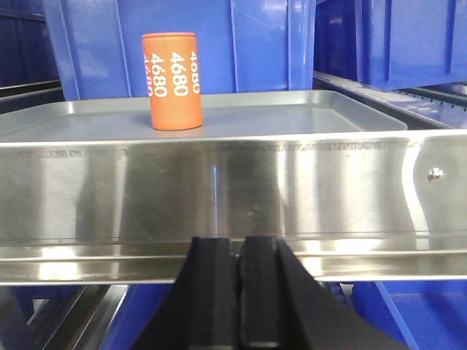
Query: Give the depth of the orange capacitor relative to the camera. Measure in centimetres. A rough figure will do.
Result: 31 cm.
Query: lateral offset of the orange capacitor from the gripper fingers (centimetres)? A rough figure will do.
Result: 5 cm left.
